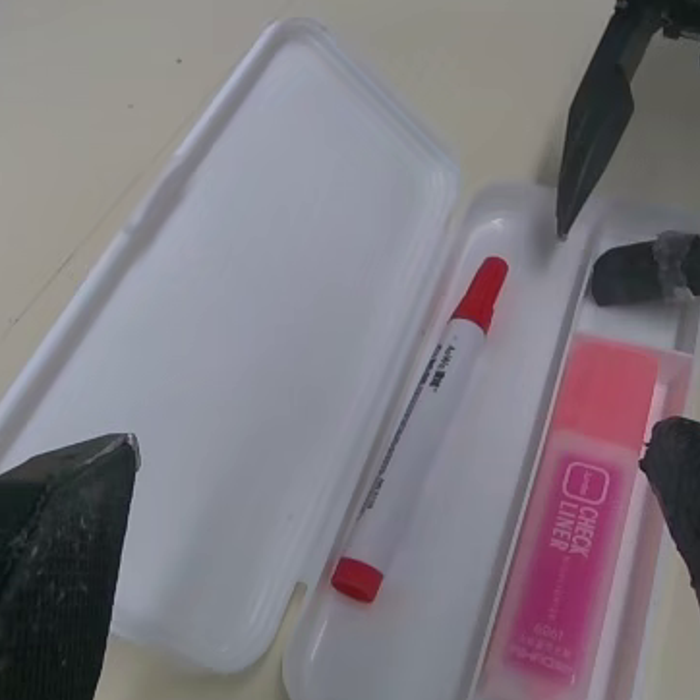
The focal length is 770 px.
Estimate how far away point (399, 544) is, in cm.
21.9
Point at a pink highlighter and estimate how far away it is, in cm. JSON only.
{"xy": [550, 625], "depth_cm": 19.2}
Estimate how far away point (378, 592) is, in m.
0.215
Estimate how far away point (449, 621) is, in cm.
20.9
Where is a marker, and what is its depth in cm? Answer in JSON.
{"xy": [389, 503], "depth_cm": 21.8}
